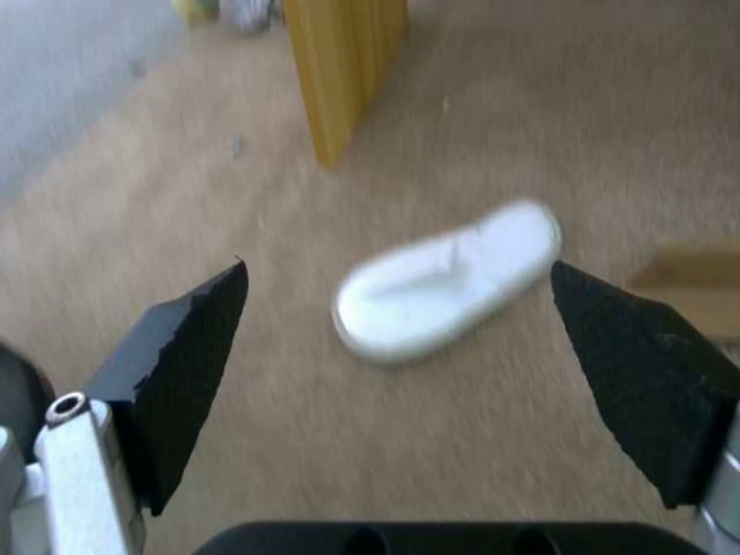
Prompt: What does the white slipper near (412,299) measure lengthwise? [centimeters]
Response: 26.0 cm.

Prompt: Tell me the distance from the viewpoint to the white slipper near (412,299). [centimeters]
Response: 38.4 cm.

